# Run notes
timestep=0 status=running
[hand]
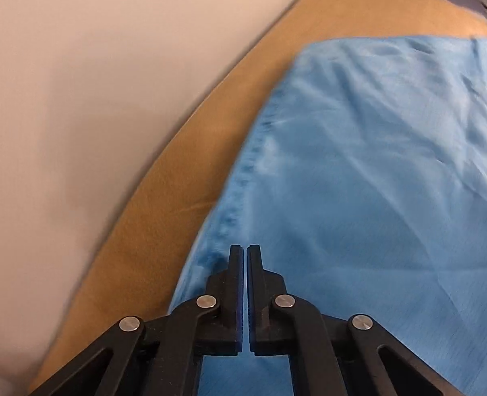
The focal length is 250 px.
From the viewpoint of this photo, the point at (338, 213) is 13.0 cm away.
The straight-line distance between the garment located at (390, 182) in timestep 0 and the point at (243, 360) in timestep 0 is 12.5 cm.
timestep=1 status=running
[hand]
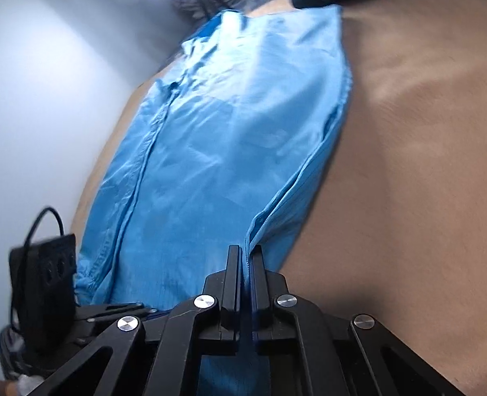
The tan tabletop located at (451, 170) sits 12.6 cm from the camera.
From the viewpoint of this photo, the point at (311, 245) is 16.3 cm away.
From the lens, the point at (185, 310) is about 7.7 cm away.
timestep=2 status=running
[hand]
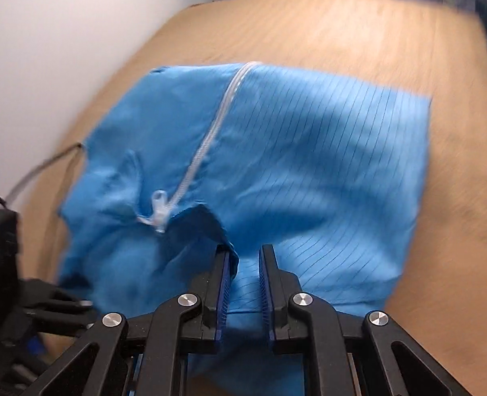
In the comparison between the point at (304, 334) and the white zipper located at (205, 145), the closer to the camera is the point at (304, 334).
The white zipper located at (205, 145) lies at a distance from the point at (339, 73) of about 16.4 cm.
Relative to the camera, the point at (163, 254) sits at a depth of 15.4 cm.
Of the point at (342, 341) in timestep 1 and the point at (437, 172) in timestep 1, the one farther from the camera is the point at (437, 172) in timestep 1.
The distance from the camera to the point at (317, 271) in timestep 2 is 11.1 cm.
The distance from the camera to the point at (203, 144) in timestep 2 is 18.0 cm.
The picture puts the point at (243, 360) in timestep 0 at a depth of 10.7 cm.
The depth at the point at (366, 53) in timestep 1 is 21.6 cm.
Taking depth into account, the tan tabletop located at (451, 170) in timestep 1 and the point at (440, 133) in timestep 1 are 3.3 cm apart.
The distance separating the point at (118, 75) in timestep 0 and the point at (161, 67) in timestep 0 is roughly 4.1 cm.
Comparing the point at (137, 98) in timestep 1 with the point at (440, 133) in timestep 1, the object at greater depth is the point at (137, 98) in timestep 1.
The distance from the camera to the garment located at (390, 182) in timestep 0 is 12.7 cm.
